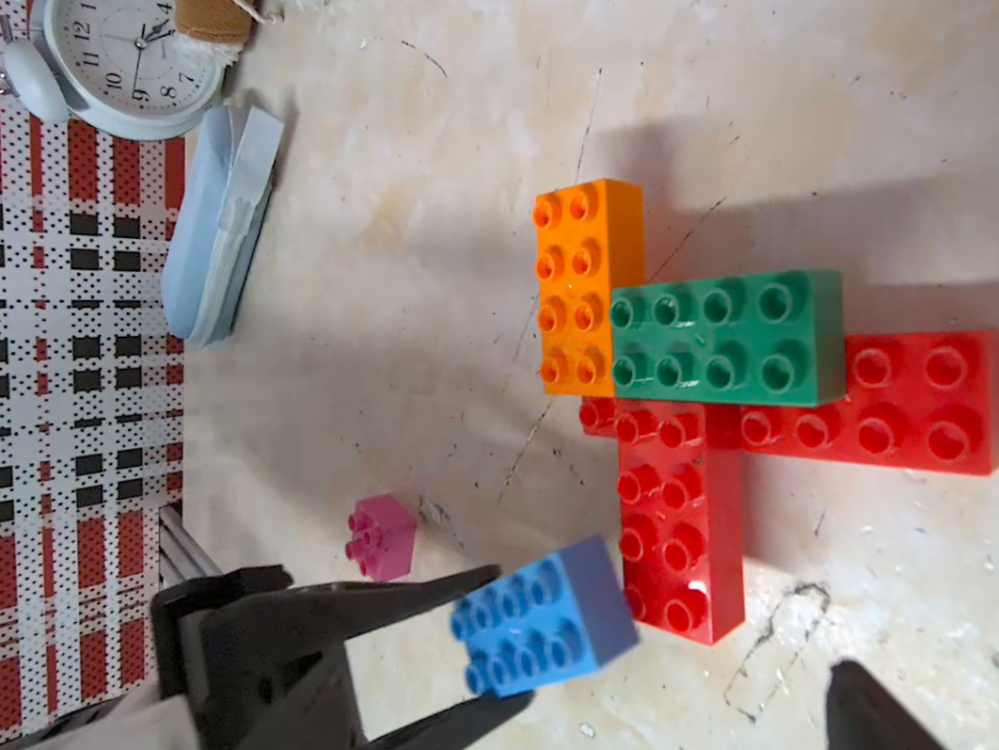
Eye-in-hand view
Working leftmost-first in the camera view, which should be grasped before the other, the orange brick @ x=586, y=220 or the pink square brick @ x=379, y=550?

the pink square brick

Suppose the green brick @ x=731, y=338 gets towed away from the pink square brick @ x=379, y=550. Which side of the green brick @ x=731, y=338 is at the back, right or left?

left

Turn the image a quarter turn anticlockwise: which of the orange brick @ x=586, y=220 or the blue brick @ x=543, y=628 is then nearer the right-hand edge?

the blue brick

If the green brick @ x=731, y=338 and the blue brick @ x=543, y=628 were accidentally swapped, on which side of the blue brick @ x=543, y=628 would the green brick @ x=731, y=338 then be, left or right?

left

